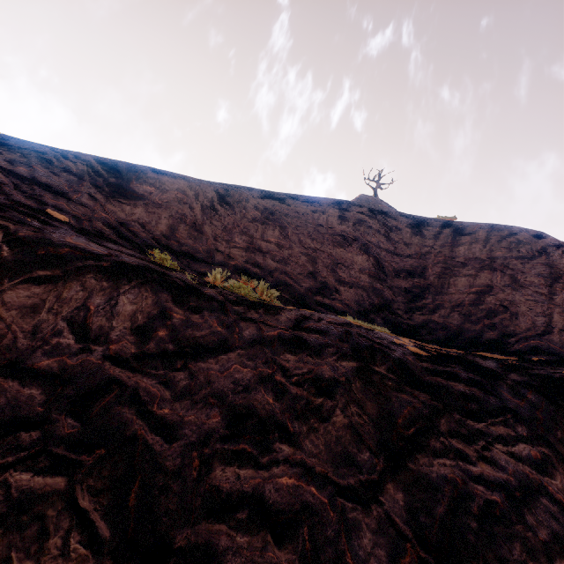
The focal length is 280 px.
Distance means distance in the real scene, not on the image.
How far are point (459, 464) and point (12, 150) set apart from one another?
364 inches

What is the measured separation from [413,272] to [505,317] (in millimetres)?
2943

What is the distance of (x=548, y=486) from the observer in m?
3.03

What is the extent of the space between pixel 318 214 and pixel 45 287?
8675 millimetres

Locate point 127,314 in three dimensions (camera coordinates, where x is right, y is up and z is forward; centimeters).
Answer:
(-193, -40, 353)

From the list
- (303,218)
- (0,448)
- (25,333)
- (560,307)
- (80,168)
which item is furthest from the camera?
(303,218)

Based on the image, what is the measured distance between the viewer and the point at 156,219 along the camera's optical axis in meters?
7.10

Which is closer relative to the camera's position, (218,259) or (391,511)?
(391,511)

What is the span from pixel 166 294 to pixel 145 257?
1.36 metres

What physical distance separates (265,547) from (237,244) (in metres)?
6.94

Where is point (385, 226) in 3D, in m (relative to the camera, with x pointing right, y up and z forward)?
(4.09, 2.21, 11.15)

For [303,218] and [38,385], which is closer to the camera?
[38,385]

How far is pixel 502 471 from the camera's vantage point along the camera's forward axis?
307cm

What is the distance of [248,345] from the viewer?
3.88 metres

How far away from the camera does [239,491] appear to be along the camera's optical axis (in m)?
2.37

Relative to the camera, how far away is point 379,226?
11.0 meters

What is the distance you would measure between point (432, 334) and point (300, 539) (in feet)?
21.7

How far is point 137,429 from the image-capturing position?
255 cm

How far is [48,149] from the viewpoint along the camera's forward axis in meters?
6.62

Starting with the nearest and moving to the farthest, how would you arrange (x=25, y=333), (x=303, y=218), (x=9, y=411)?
(x=9, y=411) → (x=25, y=333) → (x=303, y=218)

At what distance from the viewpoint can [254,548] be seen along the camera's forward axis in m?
2.07

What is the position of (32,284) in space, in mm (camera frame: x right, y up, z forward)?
(-2820, -25, 3184)

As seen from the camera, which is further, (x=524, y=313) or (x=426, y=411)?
(x=524, y=313)
